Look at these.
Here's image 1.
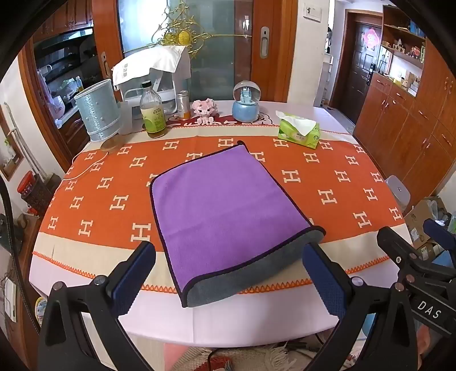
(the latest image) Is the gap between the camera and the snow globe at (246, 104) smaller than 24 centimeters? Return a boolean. False
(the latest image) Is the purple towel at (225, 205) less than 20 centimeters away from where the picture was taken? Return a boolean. False
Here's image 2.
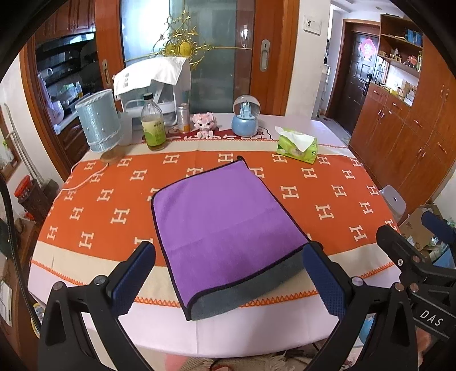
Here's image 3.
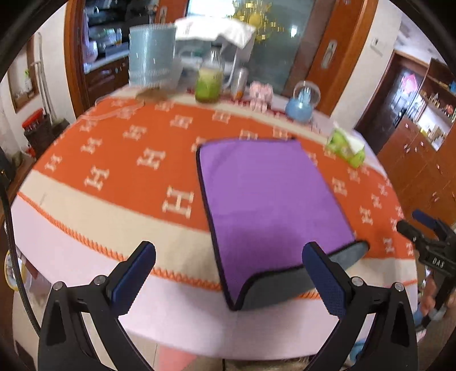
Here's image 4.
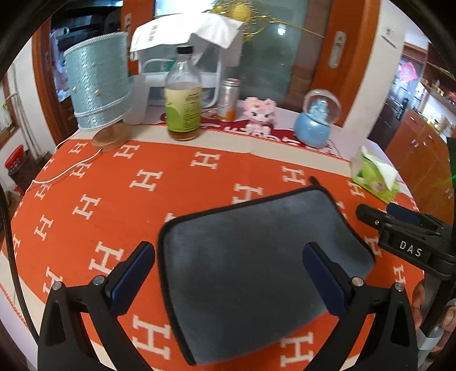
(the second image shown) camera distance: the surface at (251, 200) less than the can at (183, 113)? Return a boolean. True
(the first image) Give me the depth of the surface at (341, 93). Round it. Along the camera's viewing axis, the surface at (341, 93) is 234 centimeters out.
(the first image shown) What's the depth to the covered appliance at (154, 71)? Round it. The covered appliance at (154, 71) sits 50 centimeters from the camera.
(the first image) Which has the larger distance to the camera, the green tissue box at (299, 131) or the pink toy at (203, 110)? Of the two, the green tissue box at (299, 131) and the pink toy at (203, 110), the farther is the pink toy.
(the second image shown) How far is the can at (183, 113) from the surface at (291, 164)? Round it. Measured point to point, the can at (183, 113) and the surface at (291, 164) are 42 centimeters apart.
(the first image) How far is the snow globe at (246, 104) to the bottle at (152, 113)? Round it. A straight line from the snow globe at (246, 104) to the bottle at (152, 113) would be 32 centimeters long.
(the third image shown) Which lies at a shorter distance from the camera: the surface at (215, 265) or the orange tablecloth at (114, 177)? Between the orange tablecloth at (114, 177) and the surface at (215, 265), the nearer to the camera turns out to be the surface at (215, 265).
